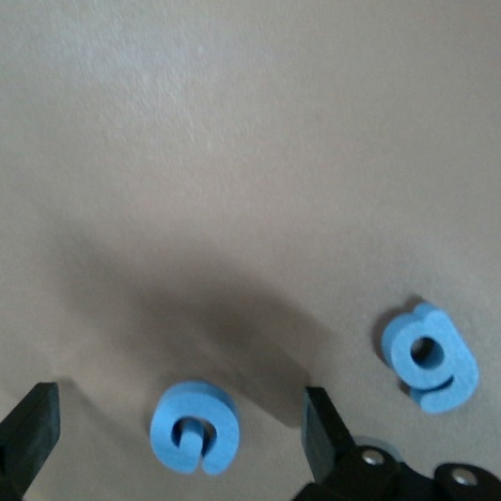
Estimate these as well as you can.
- Is the blue foam letter at (178, 437) small enough across to fit a 3 inches opening? (Y/N)
= Y
- Please tell me the depth of the blue foam letter at (178, 437) as seen from the camera. Give it in inches.
= 5.9
